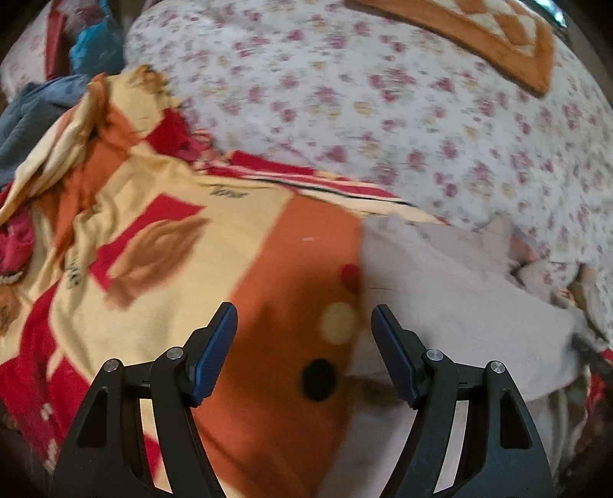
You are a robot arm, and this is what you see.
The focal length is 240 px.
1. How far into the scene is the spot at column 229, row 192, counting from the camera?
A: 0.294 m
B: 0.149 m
A: 0.294 m
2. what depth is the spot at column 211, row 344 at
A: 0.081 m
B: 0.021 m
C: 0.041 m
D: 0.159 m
A: 0.081 m
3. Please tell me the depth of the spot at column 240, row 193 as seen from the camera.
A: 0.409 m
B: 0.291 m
B: 0.291 m
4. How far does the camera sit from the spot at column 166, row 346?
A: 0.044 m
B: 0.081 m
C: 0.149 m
C: 0.149 m
